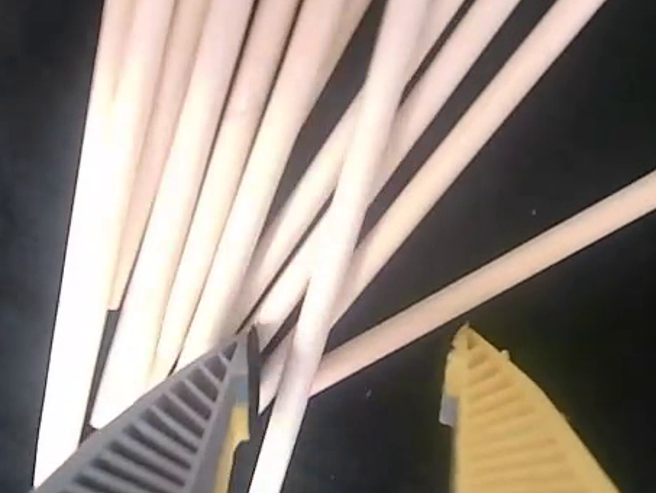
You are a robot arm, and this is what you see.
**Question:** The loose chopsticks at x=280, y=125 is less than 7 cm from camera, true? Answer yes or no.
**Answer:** No

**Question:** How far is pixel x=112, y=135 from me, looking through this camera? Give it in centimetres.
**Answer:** 11.5 cm

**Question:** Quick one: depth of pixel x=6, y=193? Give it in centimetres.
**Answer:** 12.1 cm

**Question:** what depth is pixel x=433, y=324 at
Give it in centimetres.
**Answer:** 12.6 cm

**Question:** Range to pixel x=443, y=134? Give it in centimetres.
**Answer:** 11.6 cm

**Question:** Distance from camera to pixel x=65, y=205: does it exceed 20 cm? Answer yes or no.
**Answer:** No

